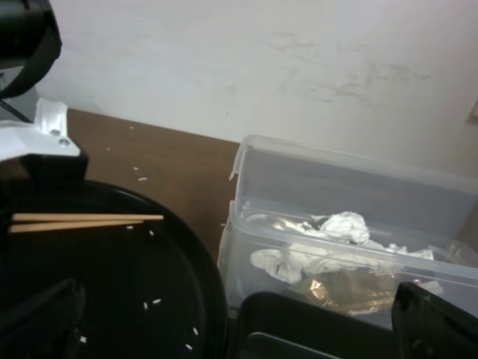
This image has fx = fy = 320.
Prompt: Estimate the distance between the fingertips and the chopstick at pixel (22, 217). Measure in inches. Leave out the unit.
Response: 13.3

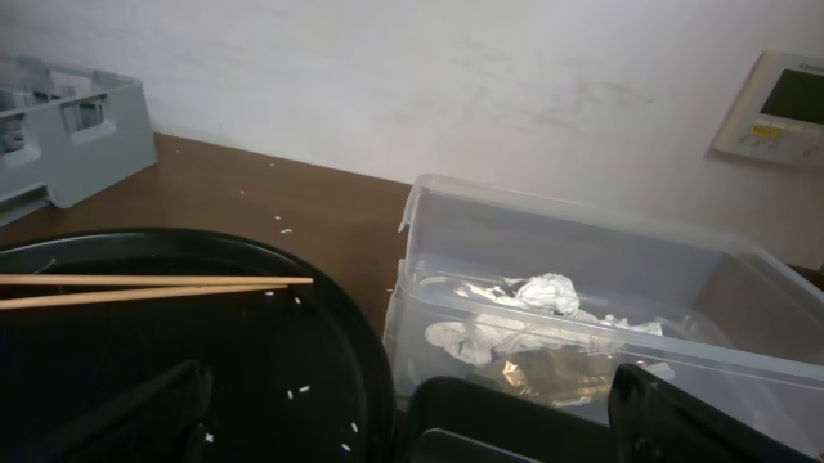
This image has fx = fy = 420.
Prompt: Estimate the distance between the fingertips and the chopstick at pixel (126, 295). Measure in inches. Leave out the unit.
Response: 12.9

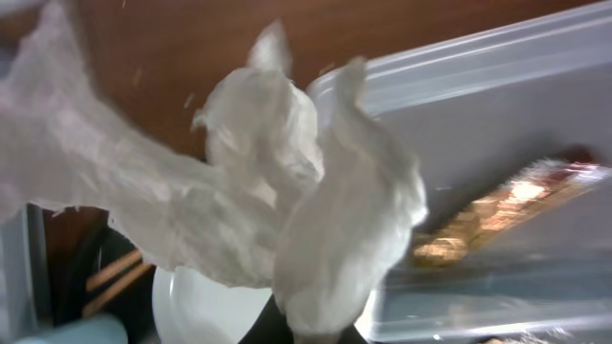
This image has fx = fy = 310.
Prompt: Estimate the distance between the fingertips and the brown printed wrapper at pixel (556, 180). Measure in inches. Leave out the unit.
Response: 10.6

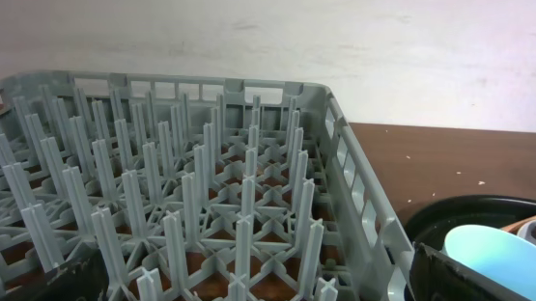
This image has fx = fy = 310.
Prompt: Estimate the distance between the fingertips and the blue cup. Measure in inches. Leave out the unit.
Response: 9.4

